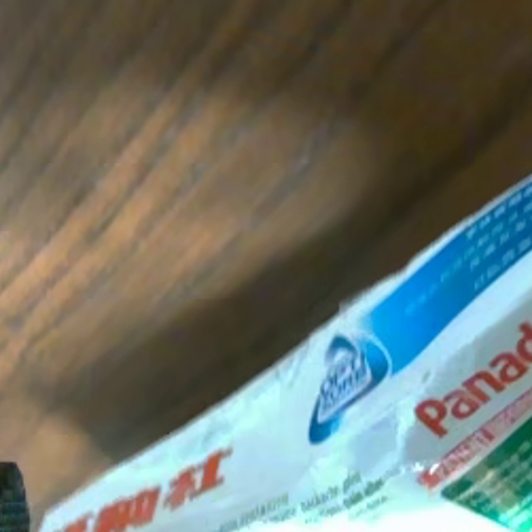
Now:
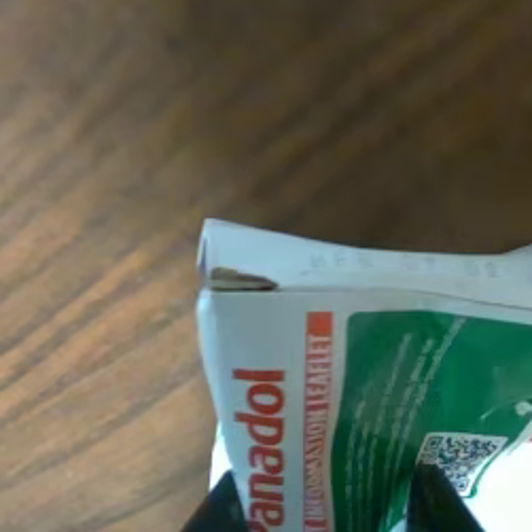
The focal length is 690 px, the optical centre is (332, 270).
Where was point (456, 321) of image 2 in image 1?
moved
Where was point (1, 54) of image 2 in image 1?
out of view
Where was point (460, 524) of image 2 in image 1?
on the gripper
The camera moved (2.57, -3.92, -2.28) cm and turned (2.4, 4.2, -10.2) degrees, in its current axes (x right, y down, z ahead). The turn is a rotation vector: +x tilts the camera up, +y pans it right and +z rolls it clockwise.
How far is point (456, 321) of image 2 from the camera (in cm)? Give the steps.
Match in image 1: it moved, so can't triangulate
Depth ≈ 8.2 cm
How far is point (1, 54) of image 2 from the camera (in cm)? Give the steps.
Match in image 1: out of view, so can't triangulate
Depth ≈ 11.7 cm
